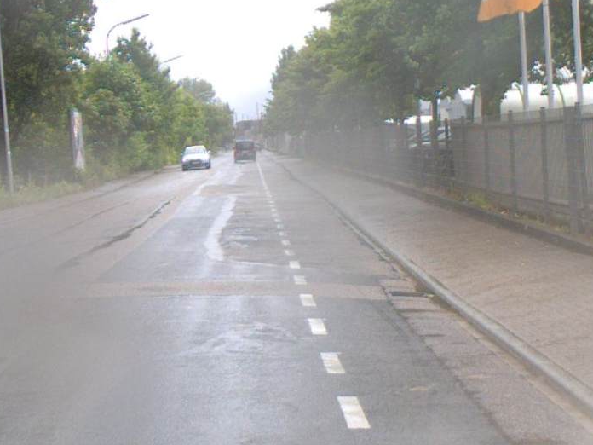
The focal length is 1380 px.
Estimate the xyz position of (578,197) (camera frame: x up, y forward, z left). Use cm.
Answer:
(32, 1829, -375)

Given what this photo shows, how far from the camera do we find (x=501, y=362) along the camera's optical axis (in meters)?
10.4

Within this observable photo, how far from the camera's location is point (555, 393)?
9122 millimetres

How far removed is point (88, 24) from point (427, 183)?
31.7 metres

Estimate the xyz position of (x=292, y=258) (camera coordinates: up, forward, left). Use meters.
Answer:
(-0.48, 19.27, 0.06)

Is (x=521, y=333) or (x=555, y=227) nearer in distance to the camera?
(x=521, y=333)

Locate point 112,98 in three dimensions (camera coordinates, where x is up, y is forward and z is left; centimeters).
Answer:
(658, 7638, 1020)

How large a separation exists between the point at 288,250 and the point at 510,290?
683cm

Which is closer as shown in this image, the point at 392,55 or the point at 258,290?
the point at 258,290

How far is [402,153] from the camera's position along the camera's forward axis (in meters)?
39.1

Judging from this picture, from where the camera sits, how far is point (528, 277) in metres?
15.3

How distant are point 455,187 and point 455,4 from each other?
4.05m

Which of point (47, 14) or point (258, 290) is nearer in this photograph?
point (258, 290)

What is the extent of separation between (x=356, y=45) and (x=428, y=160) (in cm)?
1043

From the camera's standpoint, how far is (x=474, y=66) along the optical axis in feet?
90.0

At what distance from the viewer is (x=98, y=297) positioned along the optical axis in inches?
564

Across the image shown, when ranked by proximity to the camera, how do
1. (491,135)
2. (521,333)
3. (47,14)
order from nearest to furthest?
(521,333) → (491,135) → (47,14)

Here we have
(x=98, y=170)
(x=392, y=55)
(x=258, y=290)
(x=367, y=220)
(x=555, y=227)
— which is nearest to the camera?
(x=258, y=290)

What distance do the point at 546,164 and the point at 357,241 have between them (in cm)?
419

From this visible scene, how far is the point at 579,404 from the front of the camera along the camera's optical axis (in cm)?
872

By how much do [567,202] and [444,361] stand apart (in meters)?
8.96

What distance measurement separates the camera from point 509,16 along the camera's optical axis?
24.2 meters

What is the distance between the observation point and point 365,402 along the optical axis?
27.8 ft
